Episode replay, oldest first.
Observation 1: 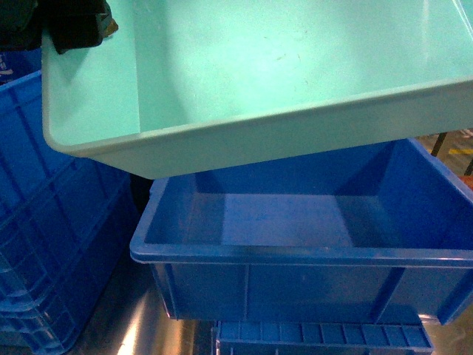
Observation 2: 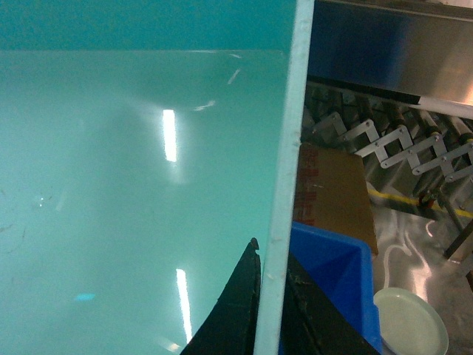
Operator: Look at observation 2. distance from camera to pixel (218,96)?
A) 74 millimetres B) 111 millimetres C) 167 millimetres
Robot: C
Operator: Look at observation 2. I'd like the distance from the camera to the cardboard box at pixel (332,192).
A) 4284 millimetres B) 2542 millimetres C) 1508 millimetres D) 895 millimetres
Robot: D
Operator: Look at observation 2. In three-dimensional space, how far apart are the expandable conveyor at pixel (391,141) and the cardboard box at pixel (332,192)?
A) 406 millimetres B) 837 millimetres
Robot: A
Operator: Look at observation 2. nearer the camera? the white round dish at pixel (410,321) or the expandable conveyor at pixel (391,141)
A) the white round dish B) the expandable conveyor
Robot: A
